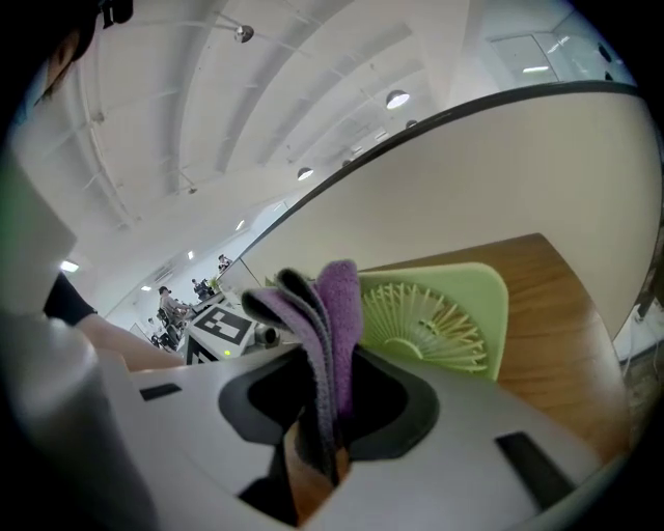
Judging by eye, the point at (x=399, y=226) is thirty-four centimetres from the camera.
The distance from the camera to the point at (x=388, y=255) comes out to forty centimetres.
The depth of the point at (x=232, y=226) exceeds that of the point at (x=367, y=309) by four hundred sixty-eight centimetres.
The point at (x=233, y=148) has a depth from the camera of two hundred ninety-four centimetres.
Relative to the camera, the point at (x=346, y=248) sits at a depth of forty-six centimetres.
From where the picture was taken, the point at (x=411, y=203) is about thirty centimetres away.
In the real scene, the point at (x=411, y=203) and the point at (x=233, y=148) are separated by four hundred sixty-seven centimetres, point to point.
